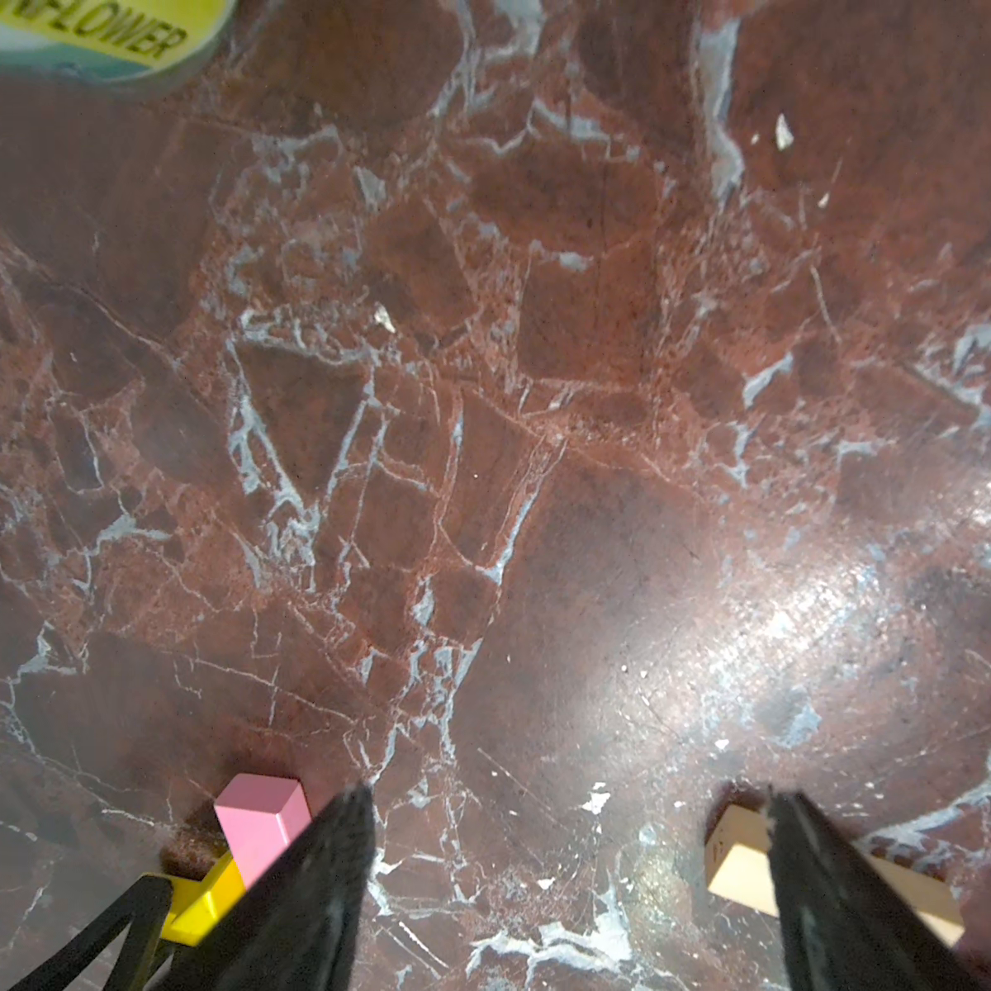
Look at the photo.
Measured left/right from the fingertips, the pink block sits 12 cm left.
The along-axis distance from the fingertips to the pink block works out to 8 cm.
